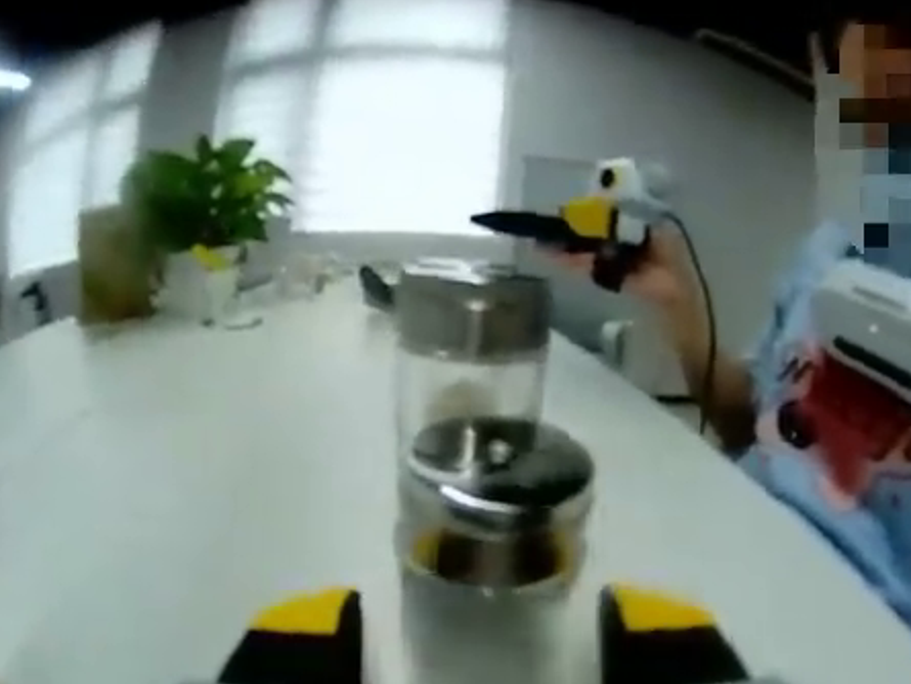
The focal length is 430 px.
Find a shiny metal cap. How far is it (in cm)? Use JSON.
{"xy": [463, 308], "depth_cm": 12.7}
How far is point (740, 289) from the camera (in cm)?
238.8
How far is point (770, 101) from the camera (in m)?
1.936
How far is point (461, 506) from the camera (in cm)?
7.7
